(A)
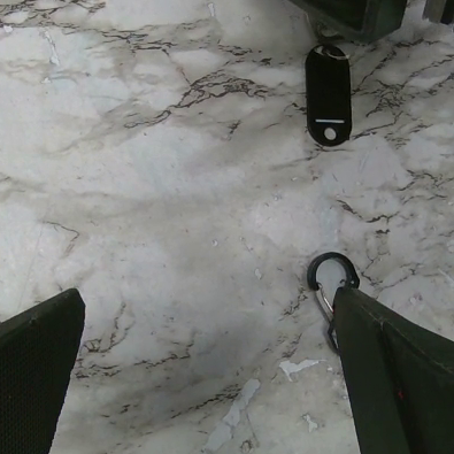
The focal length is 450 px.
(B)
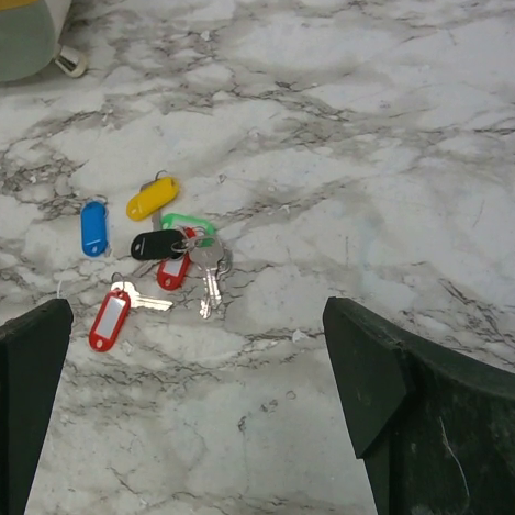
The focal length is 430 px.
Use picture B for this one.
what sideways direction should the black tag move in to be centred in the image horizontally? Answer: right
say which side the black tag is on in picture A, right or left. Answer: right
